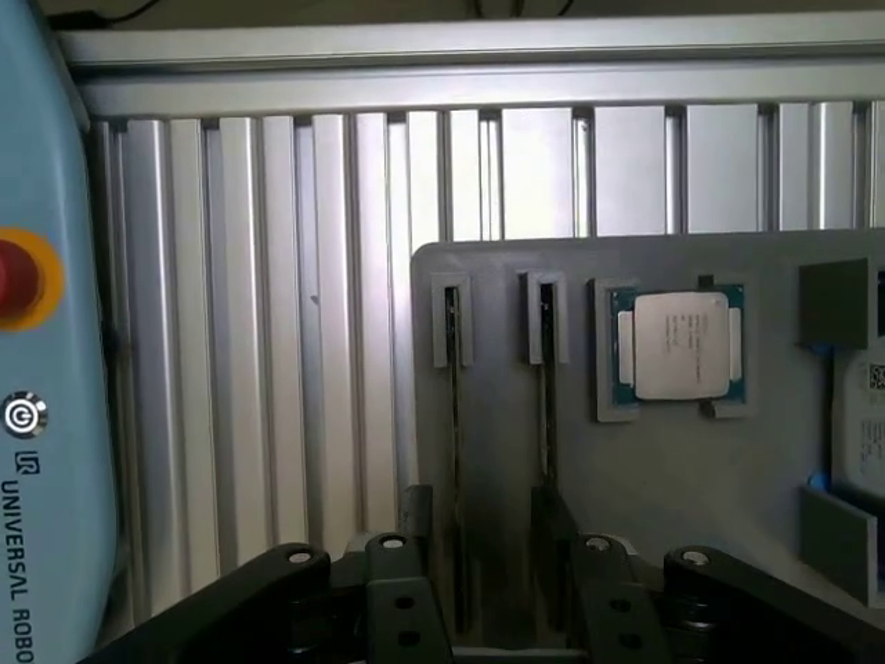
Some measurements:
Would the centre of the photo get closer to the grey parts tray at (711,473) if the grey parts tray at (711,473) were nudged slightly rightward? no
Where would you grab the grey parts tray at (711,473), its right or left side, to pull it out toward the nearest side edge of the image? right
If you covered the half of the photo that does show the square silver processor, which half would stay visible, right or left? left
